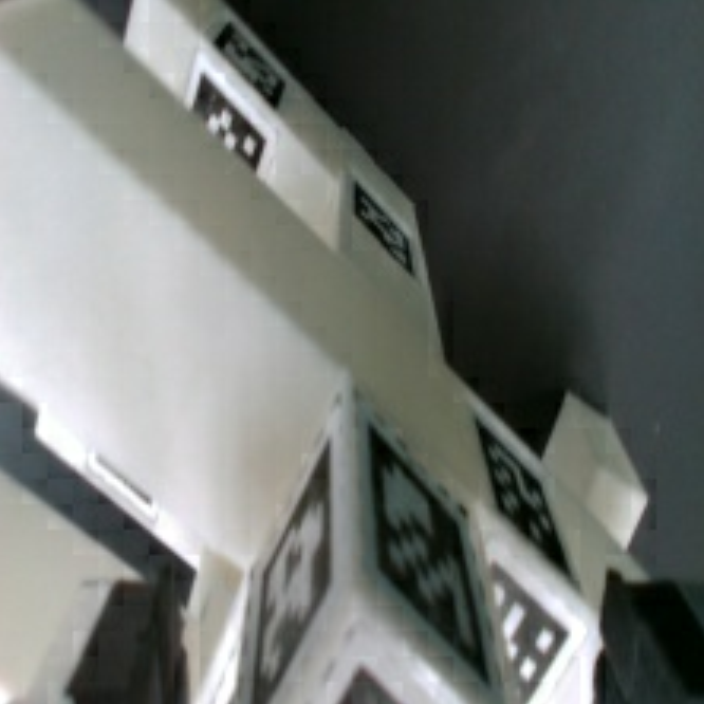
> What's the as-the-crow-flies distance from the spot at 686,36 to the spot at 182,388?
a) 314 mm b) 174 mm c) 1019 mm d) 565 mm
b)
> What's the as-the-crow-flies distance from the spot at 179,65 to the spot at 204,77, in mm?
7 mm
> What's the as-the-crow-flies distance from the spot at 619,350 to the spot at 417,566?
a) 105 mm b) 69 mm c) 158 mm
c)
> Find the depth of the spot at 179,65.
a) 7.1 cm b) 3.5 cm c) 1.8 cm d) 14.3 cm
d)
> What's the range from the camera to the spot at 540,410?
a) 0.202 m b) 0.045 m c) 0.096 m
a)
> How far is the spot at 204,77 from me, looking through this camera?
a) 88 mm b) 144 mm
b)
